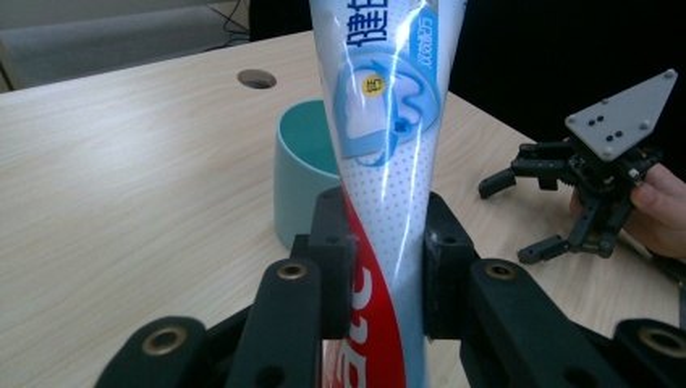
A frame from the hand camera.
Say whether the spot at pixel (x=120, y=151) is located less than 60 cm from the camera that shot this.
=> Yep
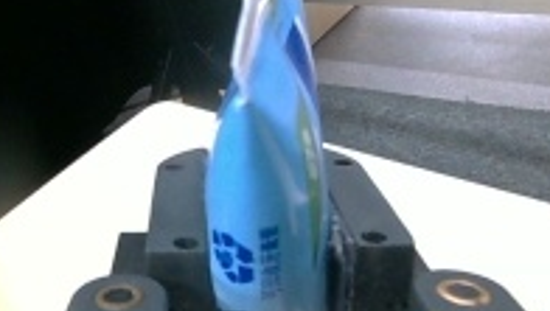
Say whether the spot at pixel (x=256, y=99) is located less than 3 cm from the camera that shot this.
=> Nope
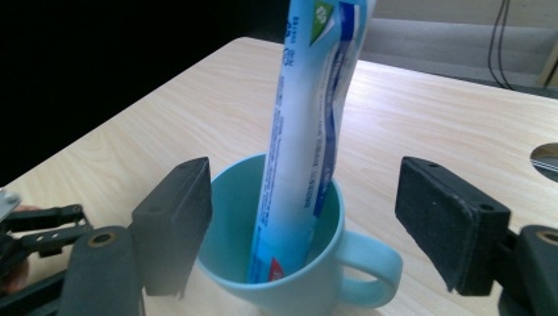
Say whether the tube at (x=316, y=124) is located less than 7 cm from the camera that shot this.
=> Nope
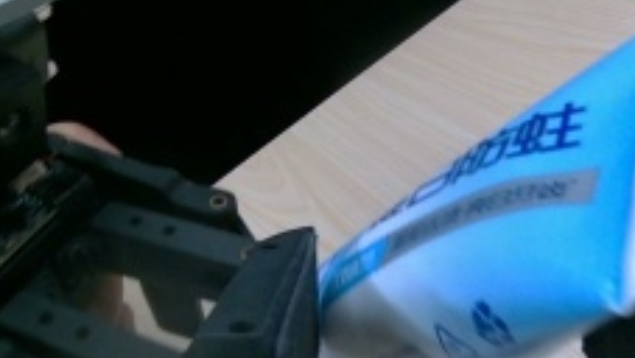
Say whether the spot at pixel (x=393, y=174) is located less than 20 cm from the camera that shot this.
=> Nope
